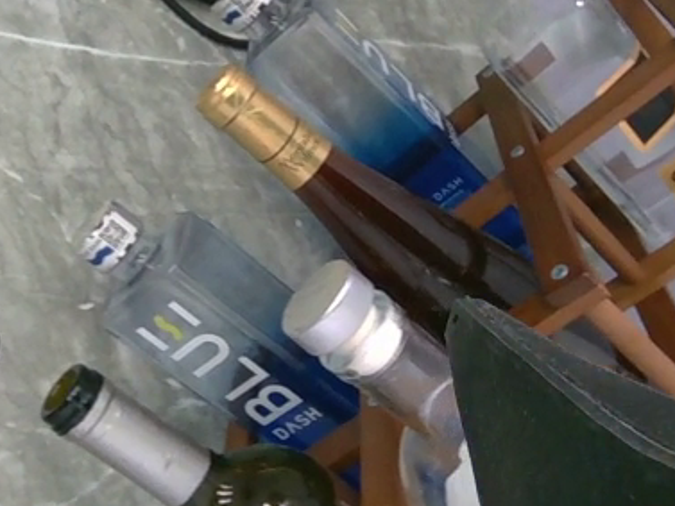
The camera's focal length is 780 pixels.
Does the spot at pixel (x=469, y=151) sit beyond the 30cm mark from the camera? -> Yes.
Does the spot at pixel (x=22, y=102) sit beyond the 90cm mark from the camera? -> No.
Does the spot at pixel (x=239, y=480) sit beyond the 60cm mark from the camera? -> No.
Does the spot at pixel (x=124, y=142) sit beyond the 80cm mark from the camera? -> No.
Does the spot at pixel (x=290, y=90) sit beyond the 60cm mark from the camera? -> No.
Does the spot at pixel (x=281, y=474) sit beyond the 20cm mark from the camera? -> Yes.
